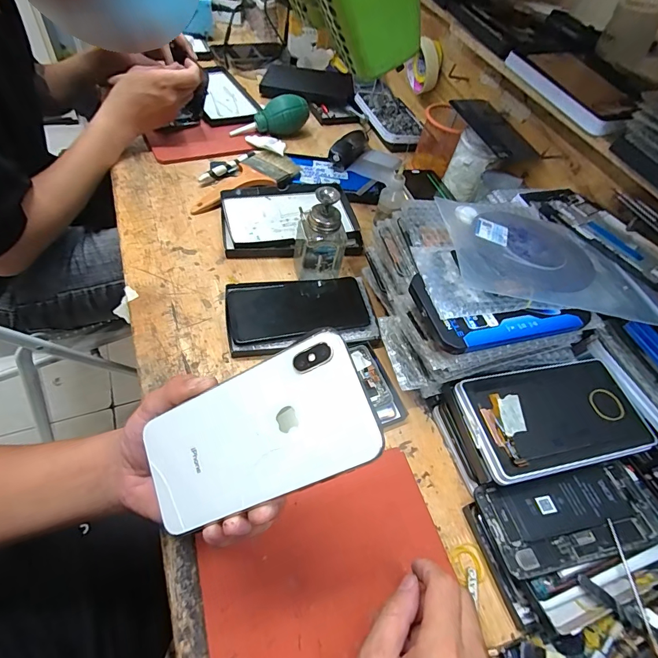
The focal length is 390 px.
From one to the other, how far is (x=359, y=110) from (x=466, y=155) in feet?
0.91

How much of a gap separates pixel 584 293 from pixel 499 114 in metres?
0.37

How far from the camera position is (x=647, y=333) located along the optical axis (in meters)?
0.39

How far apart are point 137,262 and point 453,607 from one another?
47.4cm

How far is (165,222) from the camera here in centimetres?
53.9

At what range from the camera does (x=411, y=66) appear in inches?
28.59

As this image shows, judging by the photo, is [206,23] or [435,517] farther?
[206,23]

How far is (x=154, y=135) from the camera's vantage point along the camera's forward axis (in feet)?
2.10

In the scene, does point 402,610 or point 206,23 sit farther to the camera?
point 206,23

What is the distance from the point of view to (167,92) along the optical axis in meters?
0.56

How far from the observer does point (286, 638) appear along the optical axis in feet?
0.97

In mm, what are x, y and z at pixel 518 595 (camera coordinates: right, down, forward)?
(162, 228, 335)

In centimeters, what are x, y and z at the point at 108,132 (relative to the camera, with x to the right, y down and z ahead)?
(-30.9, -27.6, 55.2)

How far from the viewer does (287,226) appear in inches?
21.95

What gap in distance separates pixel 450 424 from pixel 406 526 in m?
0.11

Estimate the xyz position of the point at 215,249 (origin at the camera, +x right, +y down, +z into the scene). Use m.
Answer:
(-0.152, -0.106, 0.524)

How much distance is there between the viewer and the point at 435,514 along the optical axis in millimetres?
370

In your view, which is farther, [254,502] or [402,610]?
[402,610]

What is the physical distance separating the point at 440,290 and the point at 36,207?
1.721 feet

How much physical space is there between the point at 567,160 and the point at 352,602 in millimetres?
565

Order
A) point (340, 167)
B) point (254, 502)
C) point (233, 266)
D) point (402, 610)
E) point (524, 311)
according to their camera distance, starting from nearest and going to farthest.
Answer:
point (254, 502) < point (402, 610) < point (524, 311) < point (233, 266) < point (340, 167)

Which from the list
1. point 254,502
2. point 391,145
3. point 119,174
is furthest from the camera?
point 391,145

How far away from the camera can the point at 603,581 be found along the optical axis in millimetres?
332
